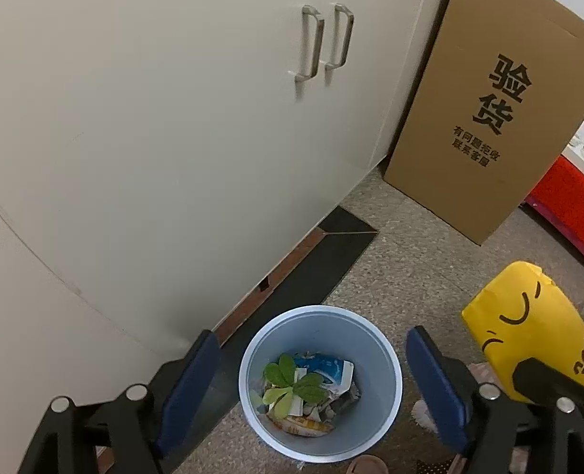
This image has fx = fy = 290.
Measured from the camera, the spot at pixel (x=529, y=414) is 0.049 meters away.
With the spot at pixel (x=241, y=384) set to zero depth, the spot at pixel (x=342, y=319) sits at 0.079 meters.
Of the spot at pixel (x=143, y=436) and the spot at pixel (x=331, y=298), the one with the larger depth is the spot at pixel (x=331, y=298).
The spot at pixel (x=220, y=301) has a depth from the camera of 0.551 meters.
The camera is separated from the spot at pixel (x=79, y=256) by 0.219 meters.
